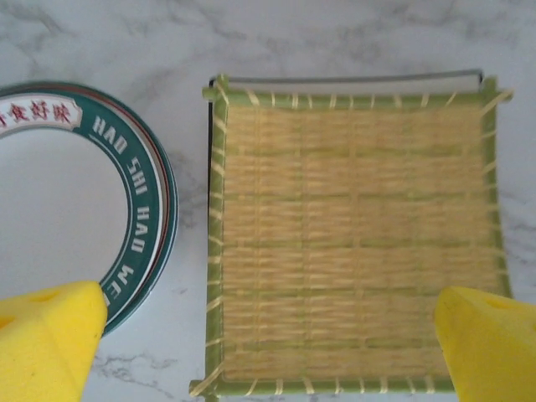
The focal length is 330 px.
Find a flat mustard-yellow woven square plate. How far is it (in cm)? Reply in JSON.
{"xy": [352, 243], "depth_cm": 23.8}
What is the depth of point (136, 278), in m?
0.212
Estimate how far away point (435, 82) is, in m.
0.254
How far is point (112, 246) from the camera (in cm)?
22.5
